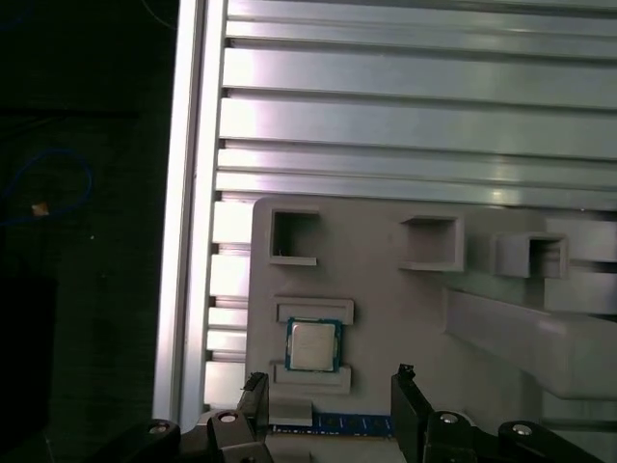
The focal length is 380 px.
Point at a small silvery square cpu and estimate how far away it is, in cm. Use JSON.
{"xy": [313, 338], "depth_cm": 26.4}
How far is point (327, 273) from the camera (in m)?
0.281
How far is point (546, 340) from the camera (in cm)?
15.0
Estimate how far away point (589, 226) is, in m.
0.290
